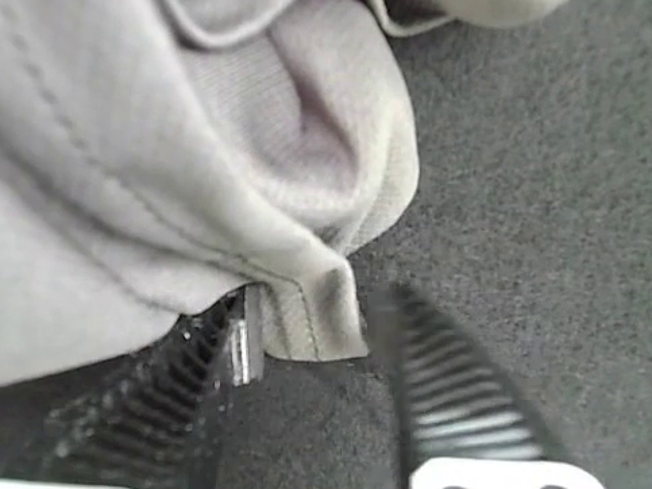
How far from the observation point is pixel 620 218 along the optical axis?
0.124m

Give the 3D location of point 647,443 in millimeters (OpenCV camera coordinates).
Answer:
(69, 42, 136)

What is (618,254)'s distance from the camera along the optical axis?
0.125 m

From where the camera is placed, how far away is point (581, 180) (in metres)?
0.123

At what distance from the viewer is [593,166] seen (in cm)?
12.3

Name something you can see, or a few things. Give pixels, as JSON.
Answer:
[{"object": "grey shirt", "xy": [164, 133]}]

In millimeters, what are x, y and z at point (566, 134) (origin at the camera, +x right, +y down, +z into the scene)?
(47, -22, 121)

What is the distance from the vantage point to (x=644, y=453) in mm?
137

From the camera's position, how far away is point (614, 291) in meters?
0.127

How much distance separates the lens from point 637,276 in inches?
4.96

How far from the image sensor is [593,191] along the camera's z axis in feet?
0.406
